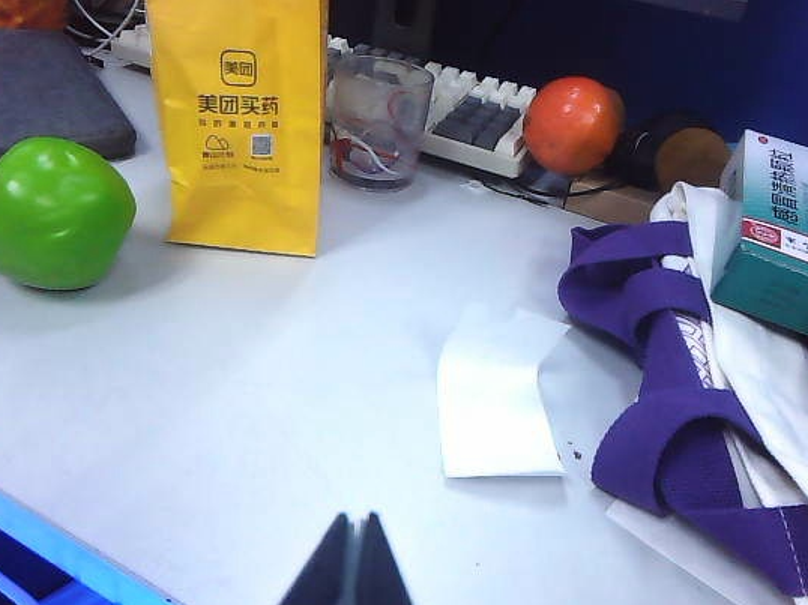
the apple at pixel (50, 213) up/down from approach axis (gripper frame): 7.7 centimeters down.
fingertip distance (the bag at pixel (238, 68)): 33.3 centimeters.
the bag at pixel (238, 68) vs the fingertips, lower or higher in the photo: Higher.
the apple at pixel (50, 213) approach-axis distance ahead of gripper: 23.7 centimeters.
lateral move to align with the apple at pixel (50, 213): 18.0 centimeters left.
